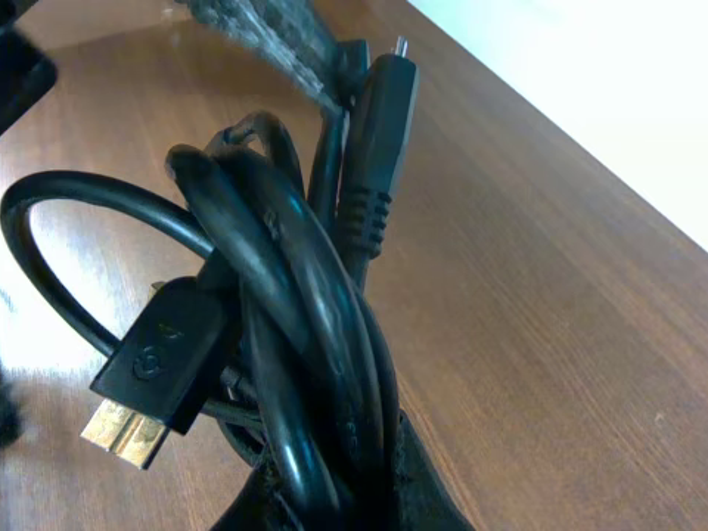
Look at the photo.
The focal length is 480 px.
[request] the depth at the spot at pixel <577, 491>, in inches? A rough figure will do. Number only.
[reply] 15
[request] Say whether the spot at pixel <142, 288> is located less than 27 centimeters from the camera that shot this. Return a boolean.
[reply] False
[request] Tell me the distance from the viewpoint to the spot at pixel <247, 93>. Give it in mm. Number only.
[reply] 724
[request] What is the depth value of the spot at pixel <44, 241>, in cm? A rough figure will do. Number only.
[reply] 55
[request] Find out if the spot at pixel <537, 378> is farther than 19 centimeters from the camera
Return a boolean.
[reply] True
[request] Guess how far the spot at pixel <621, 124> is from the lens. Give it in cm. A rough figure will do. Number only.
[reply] 58
